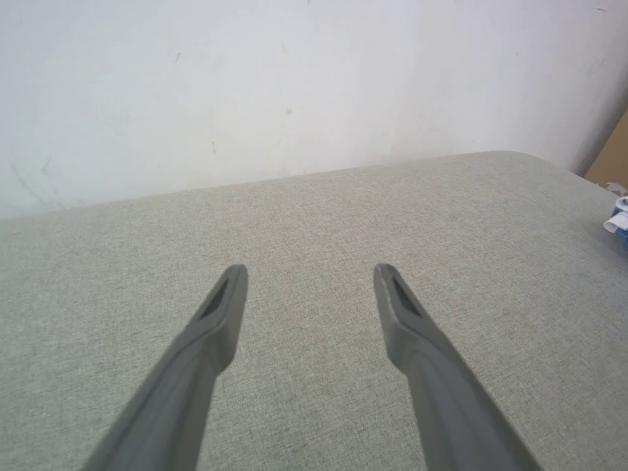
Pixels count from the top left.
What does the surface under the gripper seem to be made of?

Woven fabric

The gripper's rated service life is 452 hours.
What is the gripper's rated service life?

452 hours

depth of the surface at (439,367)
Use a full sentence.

The camera is separated from the surface at (439,367) by 65 mm.

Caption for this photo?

Two gripper fingers reach out over a mostly empty grey-green surface beside a marked white wall.

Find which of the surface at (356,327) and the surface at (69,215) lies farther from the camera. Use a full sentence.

Of the surface at (356,327) and the surface at (69,215), the camera is farther from the surface at (69,215).

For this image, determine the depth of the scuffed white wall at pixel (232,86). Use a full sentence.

Along the camera's viewing axis, the scuffed white wall at pixel (232,86) is 468 mm out.

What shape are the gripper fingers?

They are long and narrow, tapering to rounded tips.

